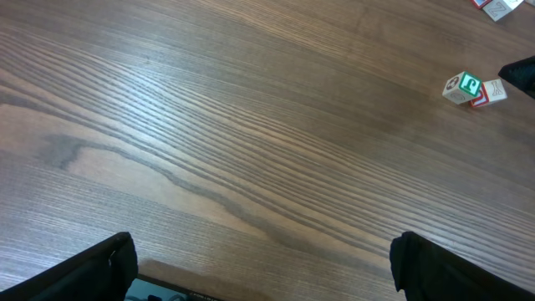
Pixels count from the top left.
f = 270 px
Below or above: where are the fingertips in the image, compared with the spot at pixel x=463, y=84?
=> Below.
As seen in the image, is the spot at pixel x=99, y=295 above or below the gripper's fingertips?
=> Below.
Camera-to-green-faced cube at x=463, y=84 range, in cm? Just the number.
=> 37.2
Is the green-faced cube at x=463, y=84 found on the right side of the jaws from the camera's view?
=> Yes.
